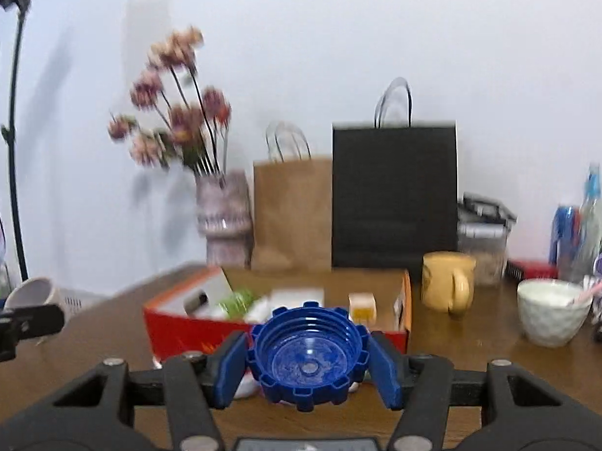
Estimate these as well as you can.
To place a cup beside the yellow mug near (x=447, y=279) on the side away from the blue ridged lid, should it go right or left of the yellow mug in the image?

Right.

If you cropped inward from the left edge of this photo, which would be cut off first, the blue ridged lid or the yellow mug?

The blue ridged lid.

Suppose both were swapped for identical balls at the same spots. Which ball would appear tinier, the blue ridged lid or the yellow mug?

The yellow mug.

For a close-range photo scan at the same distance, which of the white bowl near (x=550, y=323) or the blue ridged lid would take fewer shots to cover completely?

The blue ridged lid.

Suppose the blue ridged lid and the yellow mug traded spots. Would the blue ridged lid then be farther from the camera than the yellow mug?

Yes.

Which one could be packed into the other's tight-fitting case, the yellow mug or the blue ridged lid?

The blue ridged lid.

